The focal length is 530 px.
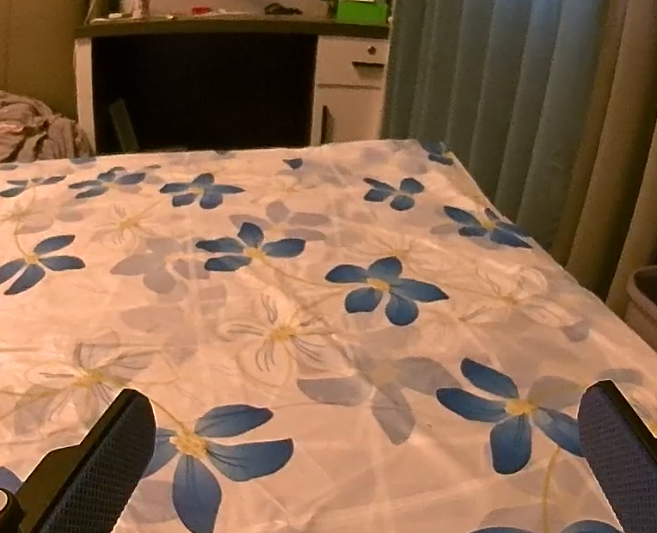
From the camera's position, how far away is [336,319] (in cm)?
40.3

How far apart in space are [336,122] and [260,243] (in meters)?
1.134

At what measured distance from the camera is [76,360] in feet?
1.097

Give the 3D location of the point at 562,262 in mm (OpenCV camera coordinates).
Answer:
(343, -4, 717)

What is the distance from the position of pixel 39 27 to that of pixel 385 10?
1.217m

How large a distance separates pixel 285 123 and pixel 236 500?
1.482 m

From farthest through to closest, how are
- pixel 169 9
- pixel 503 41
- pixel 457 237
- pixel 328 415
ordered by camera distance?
pixel 169 9 > pixel 503 41 > pixel 457 237 > pixel 328 415

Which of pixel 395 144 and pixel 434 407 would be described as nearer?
pixel 434 407

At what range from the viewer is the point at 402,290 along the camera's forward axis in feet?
1.478

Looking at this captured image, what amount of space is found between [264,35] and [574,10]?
1115 millimetres

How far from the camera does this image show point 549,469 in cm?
27.3

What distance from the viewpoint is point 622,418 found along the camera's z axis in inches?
3.42

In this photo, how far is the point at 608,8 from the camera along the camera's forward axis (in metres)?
0.566

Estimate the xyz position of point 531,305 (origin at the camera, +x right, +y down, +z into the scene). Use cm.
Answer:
(17.6, 3.5, 43.5)

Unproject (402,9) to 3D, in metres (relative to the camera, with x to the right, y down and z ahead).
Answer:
(0.195, -0.702, 1.302)

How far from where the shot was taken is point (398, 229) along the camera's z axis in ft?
1.831

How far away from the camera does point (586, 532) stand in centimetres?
23.1

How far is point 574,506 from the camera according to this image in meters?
0.247

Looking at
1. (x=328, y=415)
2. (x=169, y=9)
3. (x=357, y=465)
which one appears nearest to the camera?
(x=357, y=465)

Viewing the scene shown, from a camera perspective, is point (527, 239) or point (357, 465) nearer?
point (357, 465)

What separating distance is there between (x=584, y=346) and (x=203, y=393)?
29.0cm

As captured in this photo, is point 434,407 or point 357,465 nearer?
point 357,465

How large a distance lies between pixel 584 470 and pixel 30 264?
0.483 m
